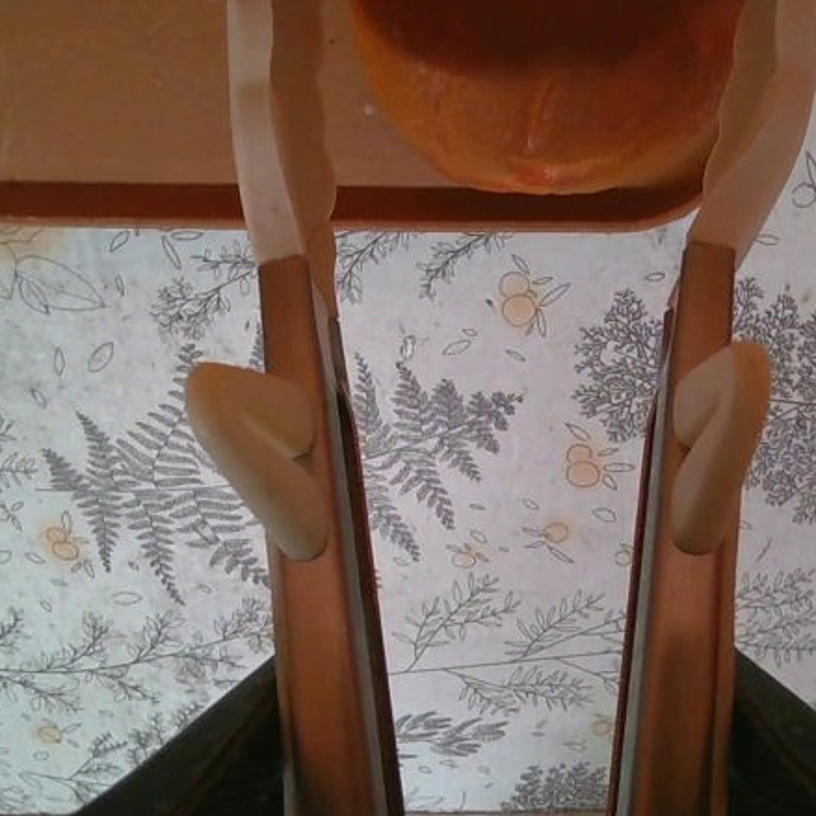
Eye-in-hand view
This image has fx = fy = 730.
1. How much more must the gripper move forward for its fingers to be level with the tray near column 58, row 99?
13.3cm ahead.
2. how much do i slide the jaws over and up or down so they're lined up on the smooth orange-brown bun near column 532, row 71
It needs 0.7cm to the right and 7.3cm up.
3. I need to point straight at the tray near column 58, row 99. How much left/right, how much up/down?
Slide 11.3cm to the left and 6.7cm up.
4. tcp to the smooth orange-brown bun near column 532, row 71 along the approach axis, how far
9.0cm in the pointing direction.
